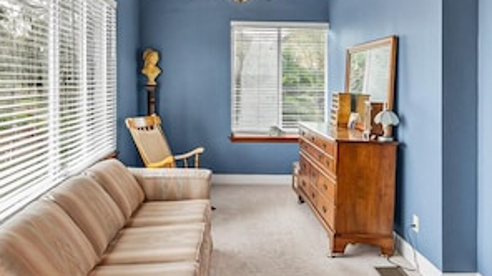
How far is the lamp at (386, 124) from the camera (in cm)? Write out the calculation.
Edges: (385, 108), (385, 140)
Physical size ≈ 25.3 cm
Size in pixels = 140 - 108 = 32 px
Focal length ≈ 490 px
Depth = focal length · physical size / size in pixels = 490 · 25.3 / 32 = 387.4 cm
